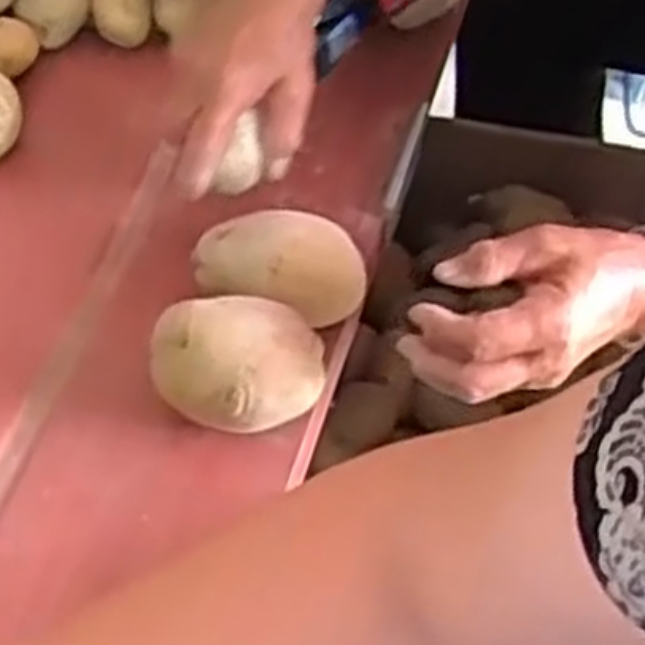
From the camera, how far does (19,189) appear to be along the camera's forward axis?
30.04 inches

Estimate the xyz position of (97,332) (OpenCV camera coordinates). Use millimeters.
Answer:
(-133, 6, 701)

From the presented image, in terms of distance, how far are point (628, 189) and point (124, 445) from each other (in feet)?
1.817

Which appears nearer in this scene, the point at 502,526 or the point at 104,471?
the point at 502,526

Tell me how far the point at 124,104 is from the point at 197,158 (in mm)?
126

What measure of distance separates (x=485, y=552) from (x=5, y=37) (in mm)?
576

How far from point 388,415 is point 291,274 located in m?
0.283

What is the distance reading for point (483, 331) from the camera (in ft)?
1.851

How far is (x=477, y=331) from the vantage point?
22.24 inches

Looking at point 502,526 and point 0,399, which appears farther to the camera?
point 0,399

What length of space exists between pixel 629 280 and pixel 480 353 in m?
0.085

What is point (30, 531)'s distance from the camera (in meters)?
0.616

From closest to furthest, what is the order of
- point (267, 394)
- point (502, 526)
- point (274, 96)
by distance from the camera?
point (502, 526) < point (267, 394) < point (274, 96)

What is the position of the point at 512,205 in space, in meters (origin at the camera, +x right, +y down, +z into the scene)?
(0.159, -0.098, 1.032)

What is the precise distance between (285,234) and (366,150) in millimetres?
152

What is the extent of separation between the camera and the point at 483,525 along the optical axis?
381 mm

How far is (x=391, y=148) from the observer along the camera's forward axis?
802 mm

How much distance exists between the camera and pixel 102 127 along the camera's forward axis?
0.792 m

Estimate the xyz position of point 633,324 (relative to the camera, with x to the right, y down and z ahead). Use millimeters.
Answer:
(152, 2, 604)

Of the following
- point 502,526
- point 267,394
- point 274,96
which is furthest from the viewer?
point 274,96

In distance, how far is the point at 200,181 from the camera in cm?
70.3

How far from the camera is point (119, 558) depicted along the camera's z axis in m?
0.598

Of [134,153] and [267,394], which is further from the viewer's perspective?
[134,153]
